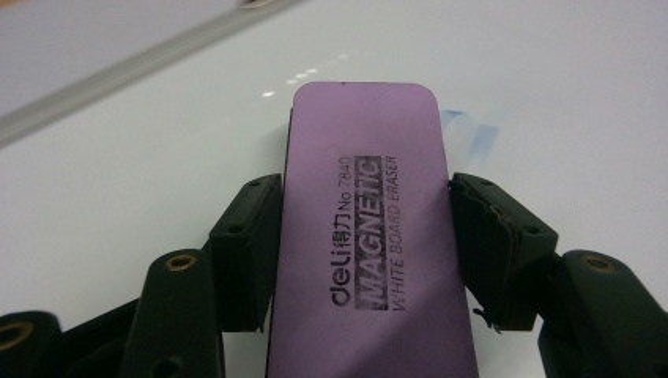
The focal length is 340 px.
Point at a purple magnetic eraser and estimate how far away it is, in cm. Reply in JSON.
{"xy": [369, 320], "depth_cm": 7.5}
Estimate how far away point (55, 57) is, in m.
0.185
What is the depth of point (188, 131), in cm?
14.7
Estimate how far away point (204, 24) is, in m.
0.178
